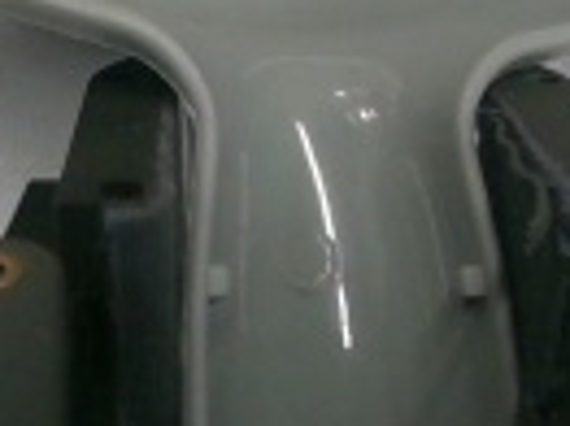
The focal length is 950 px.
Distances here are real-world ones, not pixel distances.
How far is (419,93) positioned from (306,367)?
3.2 centimetres

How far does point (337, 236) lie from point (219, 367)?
0.67 inches

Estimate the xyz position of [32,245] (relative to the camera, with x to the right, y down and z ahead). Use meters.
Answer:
(-0.021, 0.003, 0.078)

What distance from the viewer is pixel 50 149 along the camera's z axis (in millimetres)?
123

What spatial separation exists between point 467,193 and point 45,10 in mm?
45

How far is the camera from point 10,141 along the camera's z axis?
0.12 metres

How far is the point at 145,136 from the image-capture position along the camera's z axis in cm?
8.7

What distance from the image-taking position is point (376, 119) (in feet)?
0.32

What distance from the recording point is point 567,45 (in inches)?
4.05

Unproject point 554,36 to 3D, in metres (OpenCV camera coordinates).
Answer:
(0.029, -0.019, 0.102)

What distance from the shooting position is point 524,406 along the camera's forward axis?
0.09m

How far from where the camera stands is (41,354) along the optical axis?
6.7 centimetres

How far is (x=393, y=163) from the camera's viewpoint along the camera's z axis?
9.6 centimetres

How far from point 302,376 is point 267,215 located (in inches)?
0.64

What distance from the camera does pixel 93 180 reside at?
8.0 cm

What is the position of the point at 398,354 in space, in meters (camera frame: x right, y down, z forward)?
(0.010, 0.013, 0.088)
